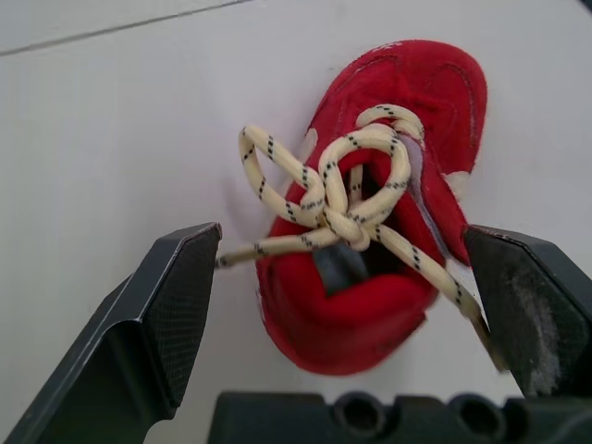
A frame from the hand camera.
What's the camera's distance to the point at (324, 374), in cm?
Around 10.6 cm
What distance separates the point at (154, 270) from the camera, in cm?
Around 6.9 cm
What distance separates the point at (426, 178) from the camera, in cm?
Around 11.0 cm
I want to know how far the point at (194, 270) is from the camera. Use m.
Around 0.083 m
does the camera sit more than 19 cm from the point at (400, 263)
No
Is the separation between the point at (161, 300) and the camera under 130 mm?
Yes
